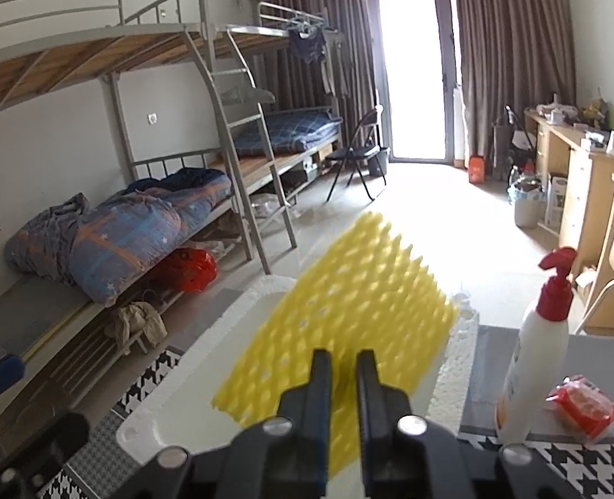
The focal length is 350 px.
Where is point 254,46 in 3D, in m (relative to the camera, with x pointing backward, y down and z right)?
(-2.549, -1.717, -0.479)

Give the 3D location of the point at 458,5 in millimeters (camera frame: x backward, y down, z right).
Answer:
(-2490, -2417, 1375)

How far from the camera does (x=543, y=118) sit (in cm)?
204.8

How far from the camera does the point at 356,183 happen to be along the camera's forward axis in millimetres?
3239

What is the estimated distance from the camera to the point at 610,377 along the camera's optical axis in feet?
0.861

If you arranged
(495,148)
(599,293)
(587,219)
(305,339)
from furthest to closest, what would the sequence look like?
(495,148)
(587,219)
(599,293)
(305,339)

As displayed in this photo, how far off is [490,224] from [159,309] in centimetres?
216.4

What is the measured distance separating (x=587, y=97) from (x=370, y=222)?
3.318m

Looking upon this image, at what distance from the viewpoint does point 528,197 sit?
77.33 inches

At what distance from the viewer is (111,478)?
270mm

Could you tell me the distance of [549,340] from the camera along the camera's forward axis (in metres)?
0.194

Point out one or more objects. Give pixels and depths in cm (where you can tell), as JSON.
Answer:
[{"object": "yellow foam net", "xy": [342, 333]}, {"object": "red packet", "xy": [581, 406], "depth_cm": 23.1}, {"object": "pump bottle", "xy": [533, 344], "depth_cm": 20.3}]

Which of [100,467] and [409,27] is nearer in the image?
[100,467]

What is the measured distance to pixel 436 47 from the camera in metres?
2.934

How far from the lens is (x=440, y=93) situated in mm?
3153

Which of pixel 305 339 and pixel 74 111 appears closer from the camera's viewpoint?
pixel 305 339

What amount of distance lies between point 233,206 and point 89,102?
4.386 feet

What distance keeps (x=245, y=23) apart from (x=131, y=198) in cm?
299.5
